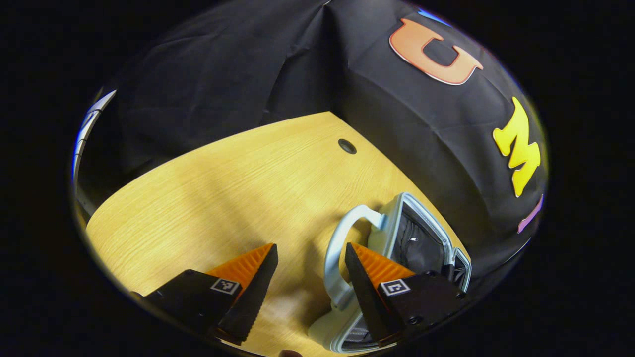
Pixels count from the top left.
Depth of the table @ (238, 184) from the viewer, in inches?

6.0 in.

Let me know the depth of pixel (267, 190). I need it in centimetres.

16.6 cm.

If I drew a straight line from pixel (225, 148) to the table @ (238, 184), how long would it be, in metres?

0.061 m.

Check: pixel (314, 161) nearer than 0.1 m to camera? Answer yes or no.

No.

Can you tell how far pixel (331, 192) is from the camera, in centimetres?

21.8 cm.

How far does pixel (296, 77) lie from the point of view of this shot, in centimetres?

40.5 cm.

